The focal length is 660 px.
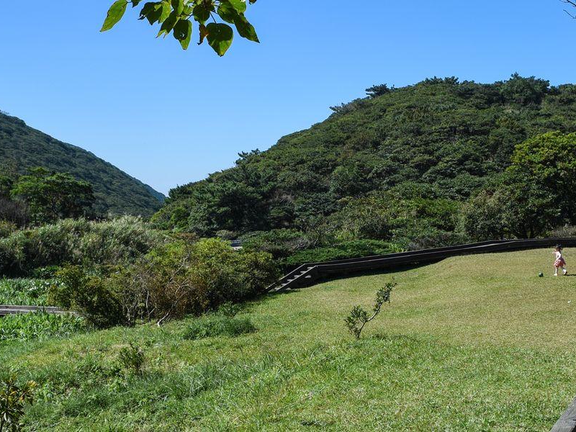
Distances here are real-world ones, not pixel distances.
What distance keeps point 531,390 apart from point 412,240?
72.5 feet

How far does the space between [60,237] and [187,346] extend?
762 inches

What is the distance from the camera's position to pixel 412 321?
12.5 metres

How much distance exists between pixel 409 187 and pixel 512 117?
25182 millimetres

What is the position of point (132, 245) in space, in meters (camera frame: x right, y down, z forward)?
(-6.23, 1.20, 28.25)

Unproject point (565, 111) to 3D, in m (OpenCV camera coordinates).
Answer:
(31.22, -11.74, 70.16)

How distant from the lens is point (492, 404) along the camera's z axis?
5946 mm

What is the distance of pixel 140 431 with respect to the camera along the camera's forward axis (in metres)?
6.90

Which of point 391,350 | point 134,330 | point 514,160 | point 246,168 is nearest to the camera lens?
point 391,350

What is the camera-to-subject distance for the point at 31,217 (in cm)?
5032

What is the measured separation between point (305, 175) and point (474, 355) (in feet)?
166

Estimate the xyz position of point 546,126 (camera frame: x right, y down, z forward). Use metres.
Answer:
(25.30, -8.81, 61.37)

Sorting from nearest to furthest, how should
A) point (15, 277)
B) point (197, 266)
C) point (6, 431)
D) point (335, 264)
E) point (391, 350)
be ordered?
point (6, 431), point (391, 350), point (197, 266), point (335, 264), point (15, 277)

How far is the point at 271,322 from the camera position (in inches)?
544

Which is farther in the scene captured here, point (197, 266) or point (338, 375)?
point (197, 266)

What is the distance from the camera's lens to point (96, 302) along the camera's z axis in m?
16.3

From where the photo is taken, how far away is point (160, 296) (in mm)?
16427

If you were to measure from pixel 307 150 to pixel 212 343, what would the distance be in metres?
57.2

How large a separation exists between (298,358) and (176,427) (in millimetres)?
2546

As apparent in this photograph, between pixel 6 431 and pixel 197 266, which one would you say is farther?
pixel 197 266

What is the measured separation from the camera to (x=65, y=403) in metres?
8.35

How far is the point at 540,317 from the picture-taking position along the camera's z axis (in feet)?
36.7

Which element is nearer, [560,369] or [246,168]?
[560,369]
